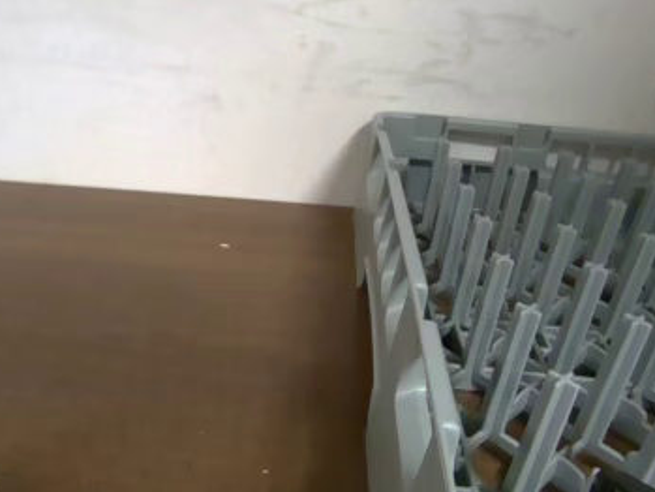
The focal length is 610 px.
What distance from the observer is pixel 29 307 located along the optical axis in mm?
420

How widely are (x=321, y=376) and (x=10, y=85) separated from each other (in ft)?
1.38

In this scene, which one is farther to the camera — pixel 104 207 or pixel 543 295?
pixel 104 207

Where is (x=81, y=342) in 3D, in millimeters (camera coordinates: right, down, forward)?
(-164, 65, 393)

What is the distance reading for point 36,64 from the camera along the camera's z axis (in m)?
0.56

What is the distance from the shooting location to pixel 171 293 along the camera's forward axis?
456mm

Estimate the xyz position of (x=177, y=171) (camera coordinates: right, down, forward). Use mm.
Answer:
(-153, -75, 612)

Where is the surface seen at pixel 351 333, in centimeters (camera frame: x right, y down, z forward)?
(1.7, 6.3, 43.8)

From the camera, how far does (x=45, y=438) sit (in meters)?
0.32

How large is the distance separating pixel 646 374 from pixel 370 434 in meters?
0.19

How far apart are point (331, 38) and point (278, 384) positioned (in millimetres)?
331

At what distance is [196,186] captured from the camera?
620 mm

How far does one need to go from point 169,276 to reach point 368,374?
182 millimetres

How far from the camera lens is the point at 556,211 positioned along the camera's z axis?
604 millimetres

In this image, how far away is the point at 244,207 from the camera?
0.61 metres

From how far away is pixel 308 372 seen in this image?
39.3 cm

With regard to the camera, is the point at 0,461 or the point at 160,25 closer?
the point at 0,461

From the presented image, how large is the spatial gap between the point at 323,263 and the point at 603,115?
0.31 meters

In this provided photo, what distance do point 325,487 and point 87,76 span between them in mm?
444

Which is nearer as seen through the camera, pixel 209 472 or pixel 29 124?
pixel 209 472

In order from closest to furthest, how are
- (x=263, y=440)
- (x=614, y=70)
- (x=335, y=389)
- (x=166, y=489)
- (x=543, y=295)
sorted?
(x=166, y=489) → (x=263, y=440) → (x=335, y=389) → (x=543, y=295) → (x=614, y=70)

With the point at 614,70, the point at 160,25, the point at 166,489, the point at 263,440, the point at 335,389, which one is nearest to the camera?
the point at 166,489

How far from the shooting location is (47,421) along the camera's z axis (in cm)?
32.7
